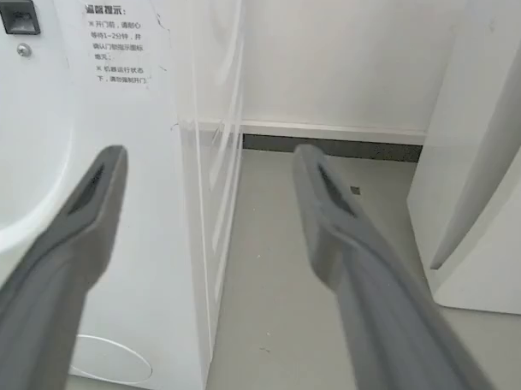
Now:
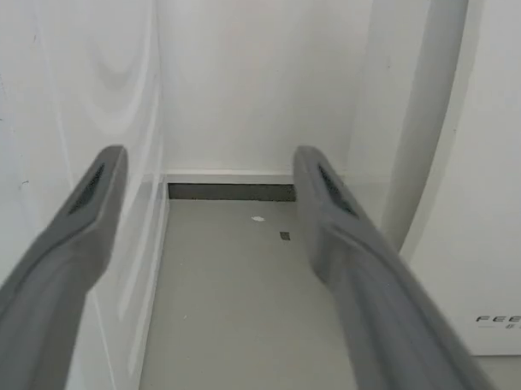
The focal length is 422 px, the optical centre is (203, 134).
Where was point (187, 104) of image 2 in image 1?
[267, 58]
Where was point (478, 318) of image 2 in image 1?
out of view
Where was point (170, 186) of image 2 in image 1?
[245, 137]
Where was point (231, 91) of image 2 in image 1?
[312, 46]
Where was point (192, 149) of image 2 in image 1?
[268, 102]
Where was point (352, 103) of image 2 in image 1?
[437, 63]
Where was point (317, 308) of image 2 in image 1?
hidden
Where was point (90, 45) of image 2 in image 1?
[210, 2]
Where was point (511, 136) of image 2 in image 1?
out of view
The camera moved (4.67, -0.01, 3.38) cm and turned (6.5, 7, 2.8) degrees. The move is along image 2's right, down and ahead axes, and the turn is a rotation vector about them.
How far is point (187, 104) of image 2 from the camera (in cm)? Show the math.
Same point in image 1: (267, 58)
Lens distortion: small
Corrected for the turn = (267, 58) rotated by (-6.5, -7, -2.8) degrees = (212, 106)
Disparity in x = 212 - 187 = 25 px
Pixels from centre = 212 - 203 = 9 px
Depth = (focal length * move right - pixels from centre * move ahead) / disparity = (422 * 4.67 - 9 * 3.38) / 25 = (1970.74 - 30.42) / 25 = 1940.32 / 25 = 77.6 cm
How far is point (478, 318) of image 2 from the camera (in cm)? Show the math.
Same point in image 1: out of view, so can't triangulate
Depth: about 50.6 cm
